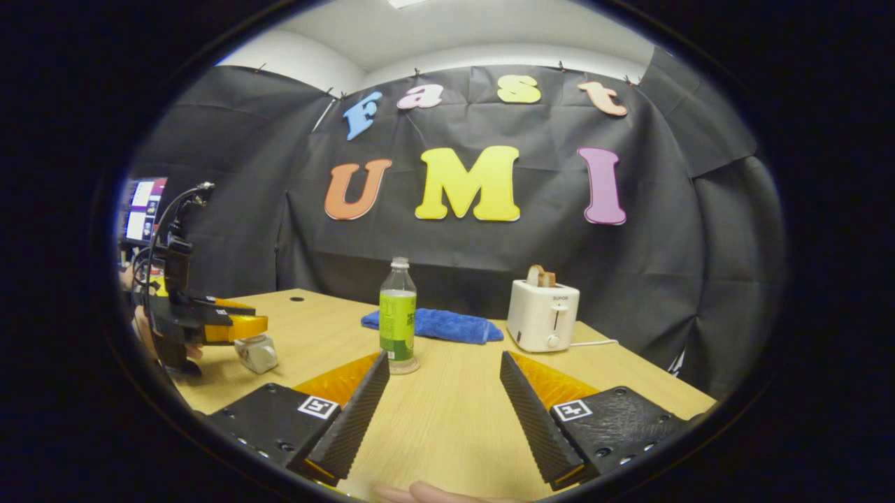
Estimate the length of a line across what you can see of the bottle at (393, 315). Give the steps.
Physical size ≈ 5.9 cm
Edge pixels: (379, 316), (415, 315)
Apparent size = sqrt((415 - 379)^2 + (316 - 315)^2) = 36 px
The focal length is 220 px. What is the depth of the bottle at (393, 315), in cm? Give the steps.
Depth = focal length * physical size / apparent size = 220 * 5.9 / 36 = 36.1 cm
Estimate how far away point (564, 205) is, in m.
0.620
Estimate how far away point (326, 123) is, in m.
1.065
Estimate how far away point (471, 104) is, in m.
0.782
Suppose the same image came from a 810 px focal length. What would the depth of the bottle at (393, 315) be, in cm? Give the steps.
Depth = focal length * physical size / apparent size = 810 * 5.9 / 36 = 132.8 cm
